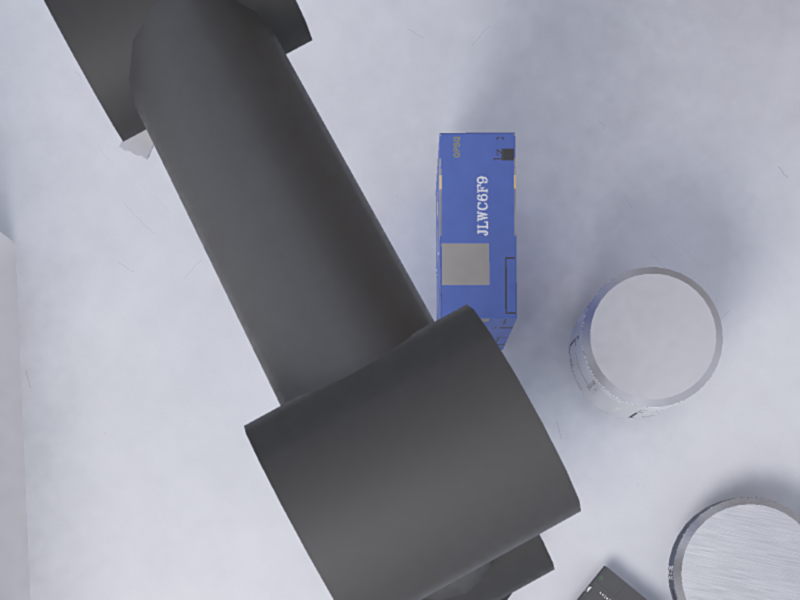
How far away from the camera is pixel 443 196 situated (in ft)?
3.66

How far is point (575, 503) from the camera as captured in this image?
737mm

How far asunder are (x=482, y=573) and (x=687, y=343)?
225mm

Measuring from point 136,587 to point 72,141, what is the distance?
25.9 centimetres

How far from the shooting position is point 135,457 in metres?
1.28

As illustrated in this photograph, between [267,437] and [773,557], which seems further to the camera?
[773,557]

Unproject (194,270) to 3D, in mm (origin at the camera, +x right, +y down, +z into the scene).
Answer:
(-118, -17, 1292)

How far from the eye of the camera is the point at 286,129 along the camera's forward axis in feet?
2.67

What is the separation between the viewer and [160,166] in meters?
1.30

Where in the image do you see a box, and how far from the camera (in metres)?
[477, 228], 1.113 metres

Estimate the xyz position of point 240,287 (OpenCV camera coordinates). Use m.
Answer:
(-0.056, -0.004, 0.790)

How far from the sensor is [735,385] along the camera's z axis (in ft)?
4.21

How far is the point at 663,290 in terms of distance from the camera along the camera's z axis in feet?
3.87

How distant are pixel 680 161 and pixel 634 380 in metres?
0.18

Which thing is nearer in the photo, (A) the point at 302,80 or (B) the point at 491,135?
(B) the point at 491,135

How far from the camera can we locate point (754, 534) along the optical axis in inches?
48.77

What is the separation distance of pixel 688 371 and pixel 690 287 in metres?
0.04

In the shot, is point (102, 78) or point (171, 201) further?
point (171, 201)
